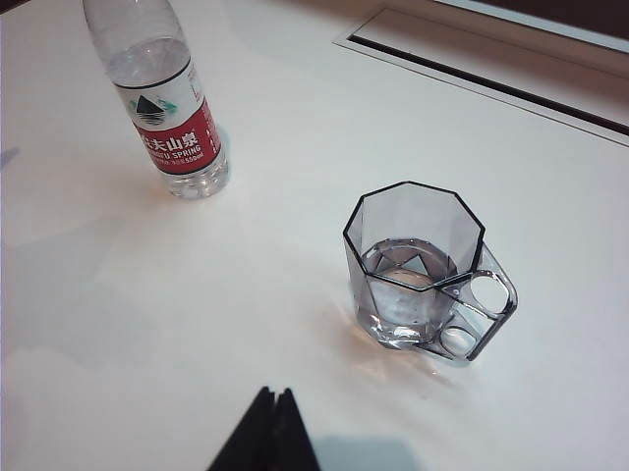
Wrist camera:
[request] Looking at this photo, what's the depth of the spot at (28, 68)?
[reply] 59.4cm
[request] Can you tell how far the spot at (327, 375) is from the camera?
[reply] 31.8cm
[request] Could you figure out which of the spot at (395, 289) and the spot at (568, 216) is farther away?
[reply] The spot at (568, 216)
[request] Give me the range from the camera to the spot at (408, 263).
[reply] 34.4cm
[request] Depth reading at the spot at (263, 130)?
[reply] 48.5cm
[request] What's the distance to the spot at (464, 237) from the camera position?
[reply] 27.9cm
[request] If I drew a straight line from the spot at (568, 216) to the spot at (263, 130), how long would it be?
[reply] 30.8cm
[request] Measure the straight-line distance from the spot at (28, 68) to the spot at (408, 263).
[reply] 57.4cm
